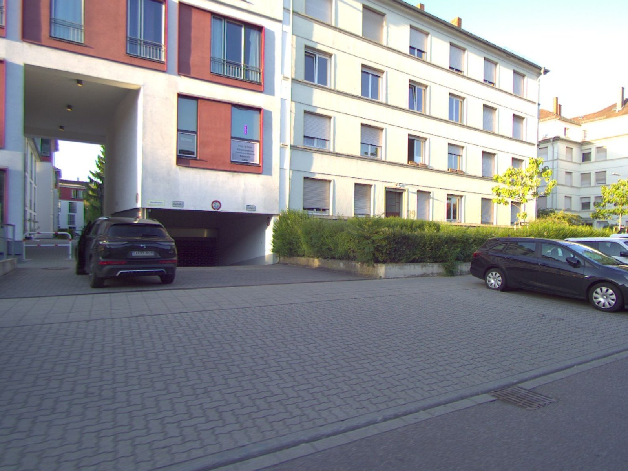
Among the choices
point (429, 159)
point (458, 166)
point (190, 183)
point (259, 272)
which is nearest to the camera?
point (259, 272)

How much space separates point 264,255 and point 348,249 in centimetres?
593

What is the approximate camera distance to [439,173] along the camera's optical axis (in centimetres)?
2335

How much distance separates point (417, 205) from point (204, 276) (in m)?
15.0

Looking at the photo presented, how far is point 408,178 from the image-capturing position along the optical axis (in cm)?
2203

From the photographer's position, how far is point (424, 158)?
74.7 ft

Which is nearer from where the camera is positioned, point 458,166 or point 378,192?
point 378,192

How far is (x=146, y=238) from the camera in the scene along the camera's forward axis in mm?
9195

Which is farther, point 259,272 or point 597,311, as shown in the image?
point 259,272

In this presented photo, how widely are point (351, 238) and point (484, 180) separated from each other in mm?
16475

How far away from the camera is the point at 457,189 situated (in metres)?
24.3

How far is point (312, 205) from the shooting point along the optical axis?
62.3 ft

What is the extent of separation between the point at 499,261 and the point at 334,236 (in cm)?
575

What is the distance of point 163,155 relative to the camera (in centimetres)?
1555

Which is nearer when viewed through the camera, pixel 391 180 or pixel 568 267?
pixel 568 267

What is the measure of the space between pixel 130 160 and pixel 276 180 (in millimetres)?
6008

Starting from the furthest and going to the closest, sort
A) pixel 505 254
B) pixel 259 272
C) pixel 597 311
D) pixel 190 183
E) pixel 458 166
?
pixel 458 166
pixel 190 183
pixel 259 272
pixel 505 254
pixel 597 311

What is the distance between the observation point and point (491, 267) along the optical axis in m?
10.5

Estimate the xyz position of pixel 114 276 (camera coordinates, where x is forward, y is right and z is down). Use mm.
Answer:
(10900, -5497, 1097)

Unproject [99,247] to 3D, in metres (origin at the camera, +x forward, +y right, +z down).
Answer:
(8.69, -4.69, 0.25)

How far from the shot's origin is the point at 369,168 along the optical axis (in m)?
20.6

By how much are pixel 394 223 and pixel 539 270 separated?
18.5 feet

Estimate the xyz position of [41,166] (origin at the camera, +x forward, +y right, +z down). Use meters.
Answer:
(44.46, -30.24, -7.39)
